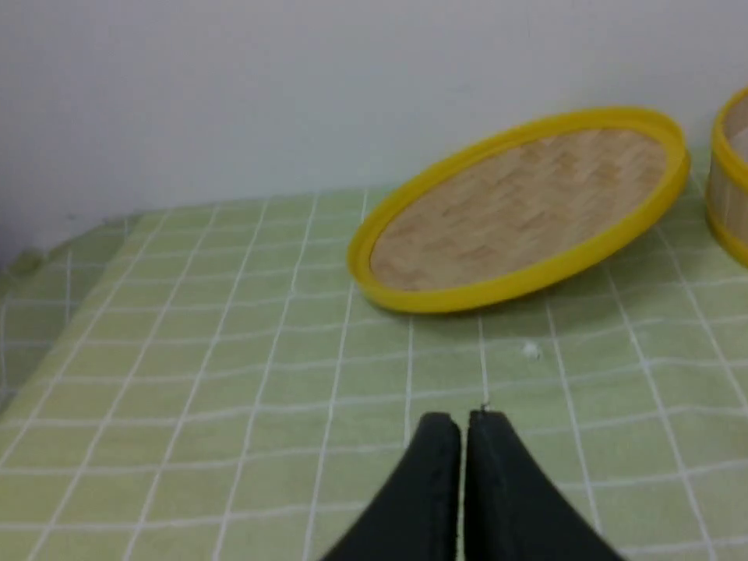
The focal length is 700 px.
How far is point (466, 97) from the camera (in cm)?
62.0
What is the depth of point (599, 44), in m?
0.590
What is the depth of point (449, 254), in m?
0.536
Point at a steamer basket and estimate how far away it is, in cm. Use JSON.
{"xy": [516, 213], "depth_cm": 56.0}
